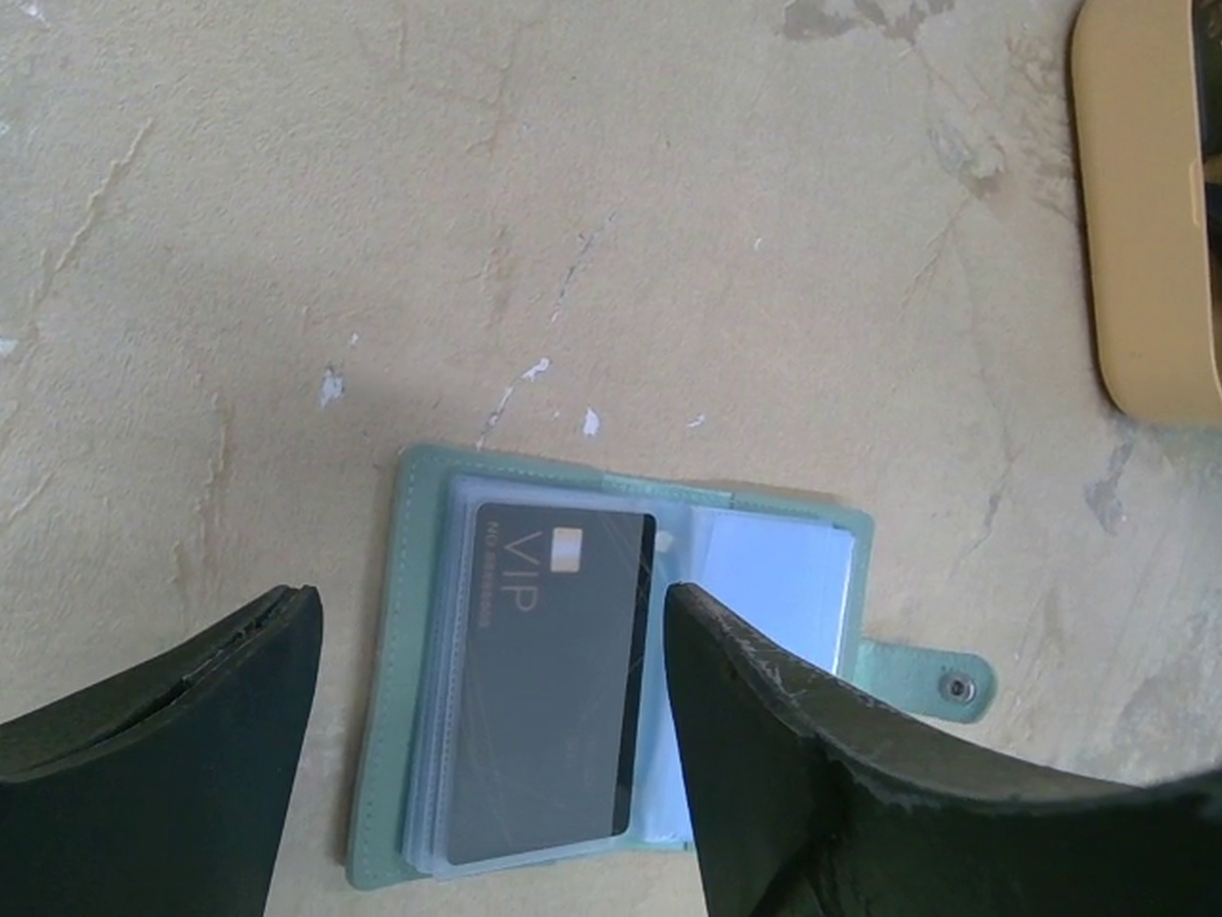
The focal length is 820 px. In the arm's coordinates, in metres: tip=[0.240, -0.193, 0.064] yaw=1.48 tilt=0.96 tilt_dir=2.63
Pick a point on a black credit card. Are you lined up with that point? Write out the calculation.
Black credit card: at (539, 793)
Spot straight below the gripper: (393, 576)
Error right in the picture ≈ 0.036 m
Error up in the picture ≈ -0.055 m
Picture right, in the arm's axes = (cos(yaw), sin(yaw)) = (cos(1.48), sin(1.48)) = (0.091, 0.996)
Picture up, in the arm's axes = (-sin(yaw), cos(yaw)) = (-0.996, 0.091)
Move = error right × picture right + error up × picture up = 0.036 × (0.091, 0.996) + (-0.055) × (-0.996, 0.091) = (0.058, 0.031) m
New position = tip + move = (0.240, -0.193) + (0.058, 0.031) = (0.298, -0.162) m
Length of the move = √(0.058² + 0.031²) = 0.066 m
Lined up (within 0.02 m)? 0.066 ≥ 0.02, so no
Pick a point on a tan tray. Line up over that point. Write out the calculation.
Tan tray: at (1196, 363)
Spot straight below the gripper: (393, 576)
Error right in the picture ≈ 0.305 m
Error up in the picture ≈ 0.067 m
Picture right, in the arm's axes = (cos(yaw), sin(yaw)) = (cos(1.48), sin(1.48)) = (0.091, 0.996)
Picture up, in the arm's axes = (-sin(yaw), cos(yaw)) = (-0.996, 0.091)
Move = error right × picture right + error up × picture up = 0.305 × (0.091, 0.996) + 0.067 × (-0.996, 0.091) = (-0.039, 0.310) m
New position = tip + move = (0.240, -0.193) + (-0.039, 0.310) = (0.201, 0.117) m
Length of the move = √((-0.039)² + 0.310²) = 0.312 m
Lined up before moving (within 0.02 m)? 0.312 ≥ 0.02, so no
